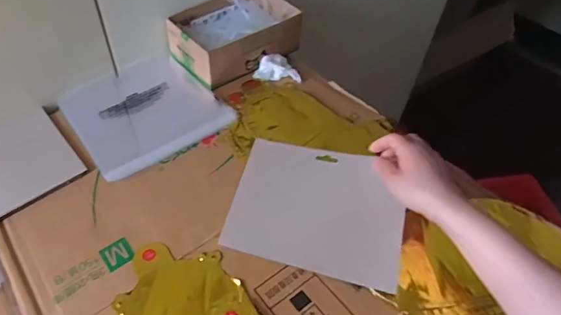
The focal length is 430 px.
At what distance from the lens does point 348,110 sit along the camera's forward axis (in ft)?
2.133

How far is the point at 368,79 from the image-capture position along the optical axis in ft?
5.151

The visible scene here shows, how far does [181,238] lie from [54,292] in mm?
149

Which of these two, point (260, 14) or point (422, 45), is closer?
point (260, 14)

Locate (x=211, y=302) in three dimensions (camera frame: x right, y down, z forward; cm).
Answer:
(-7.3, 15.0, 43.5)

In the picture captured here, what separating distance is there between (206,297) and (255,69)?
38.8 centimetres

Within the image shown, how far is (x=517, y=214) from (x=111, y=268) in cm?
47.5

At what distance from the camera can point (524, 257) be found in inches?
16.38

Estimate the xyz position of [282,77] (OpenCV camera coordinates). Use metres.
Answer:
(-0.002, -0.128, 0.693)

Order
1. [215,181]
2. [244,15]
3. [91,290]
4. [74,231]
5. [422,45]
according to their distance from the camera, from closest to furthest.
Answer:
[91,290] → [74,231] → [215,181] → [244,15] → [422,45]

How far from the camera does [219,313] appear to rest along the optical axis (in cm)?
42.7

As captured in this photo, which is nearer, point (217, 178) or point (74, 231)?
point (74, 231)

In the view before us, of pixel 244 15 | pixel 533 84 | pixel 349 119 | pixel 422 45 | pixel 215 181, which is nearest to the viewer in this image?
pixel 215 181

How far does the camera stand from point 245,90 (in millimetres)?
664

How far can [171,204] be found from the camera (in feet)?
1.693

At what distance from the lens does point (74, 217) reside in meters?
0.491

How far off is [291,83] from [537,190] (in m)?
0.544

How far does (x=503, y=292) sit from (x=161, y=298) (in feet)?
1.063

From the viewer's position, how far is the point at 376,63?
5.028ft

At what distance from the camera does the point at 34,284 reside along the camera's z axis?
1.410 feet

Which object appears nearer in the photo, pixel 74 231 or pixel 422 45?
pixel 74 231

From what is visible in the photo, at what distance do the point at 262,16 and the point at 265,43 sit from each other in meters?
0.072

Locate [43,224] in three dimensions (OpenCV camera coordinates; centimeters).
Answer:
(-29.0, 8.2, 48.2)
